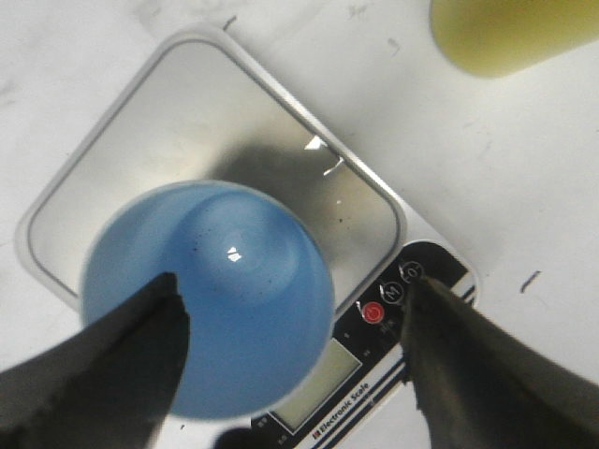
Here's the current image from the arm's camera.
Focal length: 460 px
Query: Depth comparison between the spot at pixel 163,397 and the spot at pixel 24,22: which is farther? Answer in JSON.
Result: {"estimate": "spot at pixel 24,22"}
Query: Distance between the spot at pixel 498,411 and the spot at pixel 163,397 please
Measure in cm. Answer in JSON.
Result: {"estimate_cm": 6.9}
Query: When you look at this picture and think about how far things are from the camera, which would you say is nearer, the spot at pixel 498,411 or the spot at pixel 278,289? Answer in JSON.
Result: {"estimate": "spot at pixel 498,411"}
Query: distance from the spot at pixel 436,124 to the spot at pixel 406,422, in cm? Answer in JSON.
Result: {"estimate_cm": 16.6}
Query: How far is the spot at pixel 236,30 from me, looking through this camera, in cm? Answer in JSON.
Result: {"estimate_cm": 24.0}
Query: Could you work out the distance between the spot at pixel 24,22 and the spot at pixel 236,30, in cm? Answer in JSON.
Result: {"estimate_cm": 11.0}
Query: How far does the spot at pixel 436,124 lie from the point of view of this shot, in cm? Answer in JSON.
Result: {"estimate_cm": 24.3}
